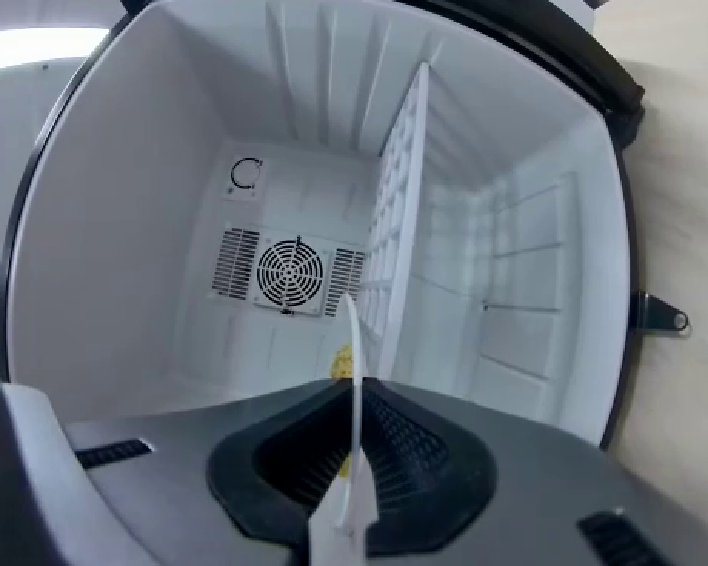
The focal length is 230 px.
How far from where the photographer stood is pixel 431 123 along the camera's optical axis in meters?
0.205

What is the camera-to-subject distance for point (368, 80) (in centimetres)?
16.9

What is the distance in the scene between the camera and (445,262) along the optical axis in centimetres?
31.2

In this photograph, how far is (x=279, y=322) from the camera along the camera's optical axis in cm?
28.6

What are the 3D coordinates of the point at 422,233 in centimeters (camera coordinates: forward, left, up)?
(31.0, -9.5, 6.9)

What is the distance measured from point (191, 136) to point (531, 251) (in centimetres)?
40.0

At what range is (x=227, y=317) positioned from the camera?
0.914 feet

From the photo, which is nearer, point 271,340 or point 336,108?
point 336,108

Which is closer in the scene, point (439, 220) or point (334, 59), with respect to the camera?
point (334, 59)

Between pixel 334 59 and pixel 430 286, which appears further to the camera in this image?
pixel 430 286

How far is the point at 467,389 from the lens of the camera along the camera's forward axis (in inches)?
10.98

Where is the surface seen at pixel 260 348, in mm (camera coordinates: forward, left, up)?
(282, 118, -83)

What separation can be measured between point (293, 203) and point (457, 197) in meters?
0.238

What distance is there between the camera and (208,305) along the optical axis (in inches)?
10.86

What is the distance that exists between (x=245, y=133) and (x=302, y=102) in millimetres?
108

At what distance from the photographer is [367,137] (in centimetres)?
25.0

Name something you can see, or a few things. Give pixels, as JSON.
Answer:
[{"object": "plate", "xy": [357, 400]}, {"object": "yellow food", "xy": [343, 365]}]

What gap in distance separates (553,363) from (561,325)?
0.036 meters
